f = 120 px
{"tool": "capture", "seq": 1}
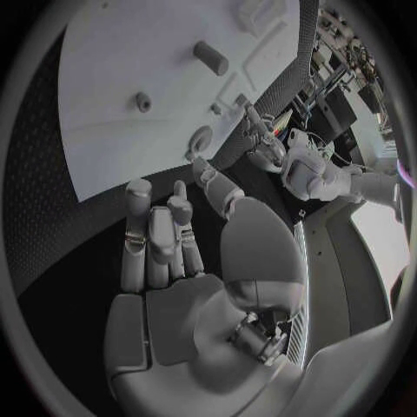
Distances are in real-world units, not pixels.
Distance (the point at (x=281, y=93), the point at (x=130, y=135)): 0.50 m
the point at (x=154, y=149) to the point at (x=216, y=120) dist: 0.14 m
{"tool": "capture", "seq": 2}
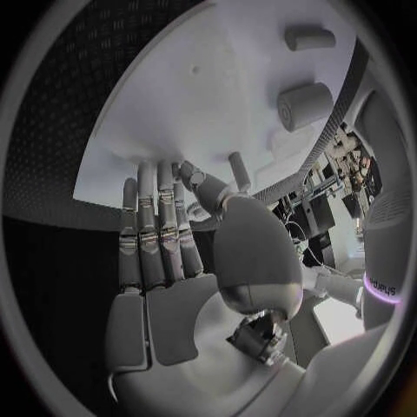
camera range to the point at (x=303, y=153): 0.20 m
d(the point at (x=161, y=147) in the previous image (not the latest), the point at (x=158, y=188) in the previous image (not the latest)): 0.14 m
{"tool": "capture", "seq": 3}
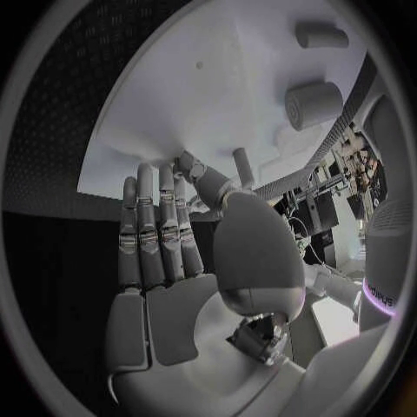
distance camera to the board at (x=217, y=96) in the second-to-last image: 0.07 m
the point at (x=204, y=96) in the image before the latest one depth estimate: 0.07 m
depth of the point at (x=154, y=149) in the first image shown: 0.18 m
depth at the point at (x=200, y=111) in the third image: 0.08 m
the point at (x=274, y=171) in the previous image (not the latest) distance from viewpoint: 0.25 m
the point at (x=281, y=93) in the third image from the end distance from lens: 0.30 m
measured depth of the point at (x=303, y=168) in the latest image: 0.31 m
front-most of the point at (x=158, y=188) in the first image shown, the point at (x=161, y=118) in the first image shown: the point at (x=161, y=118) in the first image shown
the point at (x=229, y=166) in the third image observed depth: 0.17 m
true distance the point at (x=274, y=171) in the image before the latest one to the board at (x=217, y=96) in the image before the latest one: 0.23 m
